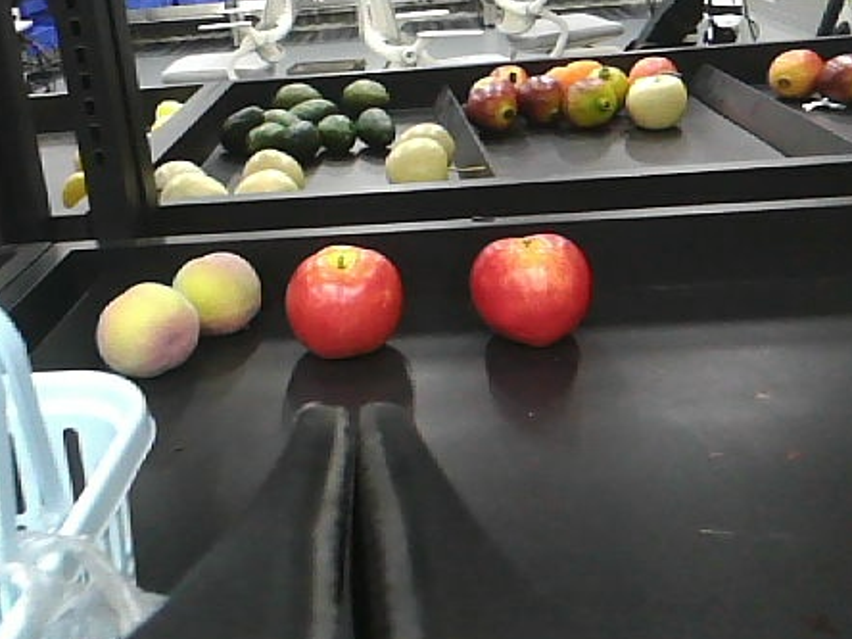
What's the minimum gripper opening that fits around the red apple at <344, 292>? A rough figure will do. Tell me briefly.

Around 95 mm, I'd say.

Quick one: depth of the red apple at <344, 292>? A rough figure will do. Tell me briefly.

Somewhere near 761 mm.

